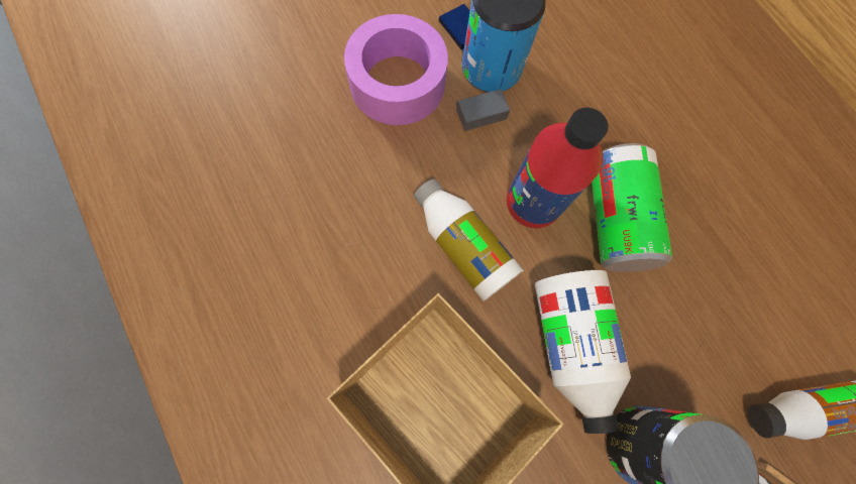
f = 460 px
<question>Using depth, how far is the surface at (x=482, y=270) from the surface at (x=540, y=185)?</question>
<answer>98 millimetres.</answer>
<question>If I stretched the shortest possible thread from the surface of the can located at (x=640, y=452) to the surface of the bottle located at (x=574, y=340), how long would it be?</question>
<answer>5 millimetres.</answer>
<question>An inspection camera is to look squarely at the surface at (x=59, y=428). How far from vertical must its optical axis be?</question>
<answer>90°.</answer>
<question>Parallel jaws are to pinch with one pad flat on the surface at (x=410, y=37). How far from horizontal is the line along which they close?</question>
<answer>0°.</answer>
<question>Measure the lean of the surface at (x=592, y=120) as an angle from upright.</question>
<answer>90°.</answer>
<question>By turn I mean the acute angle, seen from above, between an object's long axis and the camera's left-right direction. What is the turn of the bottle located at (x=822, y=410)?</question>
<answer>8°.</answer>
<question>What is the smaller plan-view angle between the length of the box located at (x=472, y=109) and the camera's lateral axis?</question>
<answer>19°.</answer>
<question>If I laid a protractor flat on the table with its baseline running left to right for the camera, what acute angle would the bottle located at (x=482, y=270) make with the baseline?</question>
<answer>53°.</answer>
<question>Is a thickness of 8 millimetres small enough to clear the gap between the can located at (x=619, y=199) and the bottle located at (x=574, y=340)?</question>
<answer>Yes.</answer>
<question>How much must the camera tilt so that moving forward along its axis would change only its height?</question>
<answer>16°.</answer>
